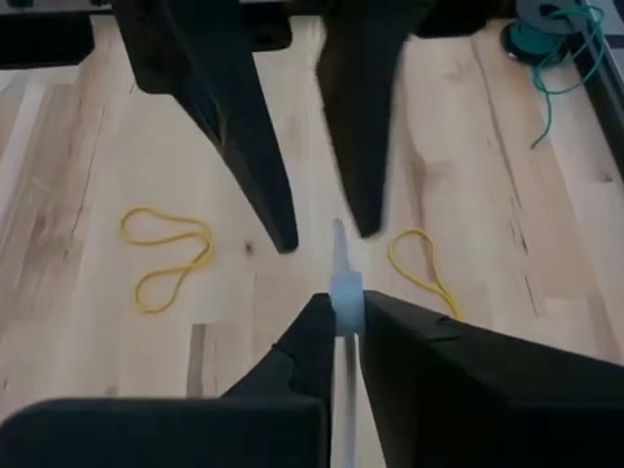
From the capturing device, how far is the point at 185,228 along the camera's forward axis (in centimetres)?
33.1

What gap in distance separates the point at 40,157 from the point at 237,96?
12.90 inches

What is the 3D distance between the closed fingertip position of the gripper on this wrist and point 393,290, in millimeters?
215

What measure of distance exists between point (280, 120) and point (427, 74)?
0.506 ft

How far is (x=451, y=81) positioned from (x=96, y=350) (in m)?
0.387

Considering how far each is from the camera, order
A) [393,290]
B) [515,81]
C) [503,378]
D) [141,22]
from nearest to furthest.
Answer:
[503,378], [141,22], [393,290], [515,81]

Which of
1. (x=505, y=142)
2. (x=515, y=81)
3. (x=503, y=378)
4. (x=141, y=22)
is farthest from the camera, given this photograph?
(x=515, y=81)

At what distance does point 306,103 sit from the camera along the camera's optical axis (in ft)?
1.284

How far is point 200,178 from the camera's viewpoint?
352 mm

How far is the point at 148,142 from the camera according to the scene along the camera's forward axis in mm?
365

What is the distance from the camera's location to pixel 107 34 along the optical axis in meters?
0.420

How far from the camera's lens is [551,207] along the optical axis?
35.5 centimetres

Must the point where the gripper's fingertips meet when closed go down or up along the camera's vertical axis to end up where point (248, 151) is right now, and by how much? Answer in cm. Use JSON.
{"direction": "up", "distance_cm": 4.0}

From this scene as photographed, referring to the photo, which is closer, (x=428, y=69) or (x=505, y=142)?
(x=505, y=142)

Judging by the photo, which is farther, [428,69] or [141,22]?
[428,69]

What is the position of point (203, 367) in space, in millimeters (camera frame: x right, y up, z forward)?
(-75, -91, 286)

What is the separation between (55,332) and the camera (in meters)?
0.291

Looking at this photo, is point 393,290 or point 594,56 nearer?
point 393,290

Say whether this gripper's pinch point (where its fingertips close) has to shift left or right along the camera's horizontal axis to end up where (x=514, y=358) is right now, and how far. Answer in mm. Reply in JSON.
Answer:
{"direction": "right", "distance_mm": 19}

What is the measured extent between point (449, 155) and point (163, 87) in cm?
29.1

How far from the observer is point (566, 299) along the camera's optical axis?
0.320 metres

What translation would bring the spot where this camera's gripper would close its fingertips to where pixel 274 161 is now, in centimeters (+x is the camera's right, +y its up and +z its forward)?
(-1.7, 3.8, 0.1)

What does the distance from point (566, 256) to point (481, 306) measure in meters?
0.086

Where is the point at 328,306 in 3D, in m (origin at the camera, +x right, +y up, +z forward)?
(0.004, -0.016, 0.096)

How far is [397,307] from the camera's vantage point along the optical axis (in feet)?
0.294

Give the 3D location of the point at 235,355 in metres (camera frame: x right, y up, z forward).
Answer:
(-0.053, -0.084, 0.290)

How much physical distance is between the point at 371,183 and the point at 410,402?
6.9cm
